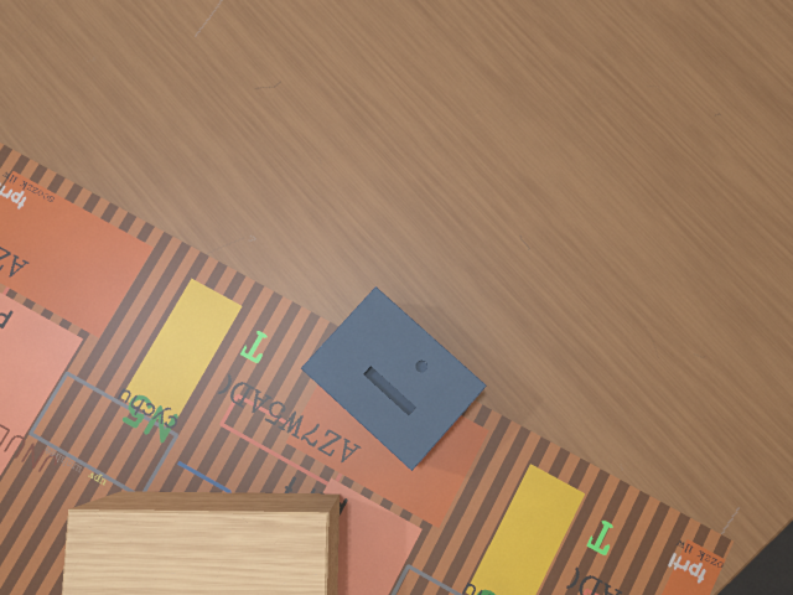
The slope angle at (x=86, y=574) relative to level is 0 degrees.
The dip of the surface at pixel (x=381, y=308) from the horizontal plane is 0 degrees.
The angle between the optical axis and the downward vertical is 8 degrees.
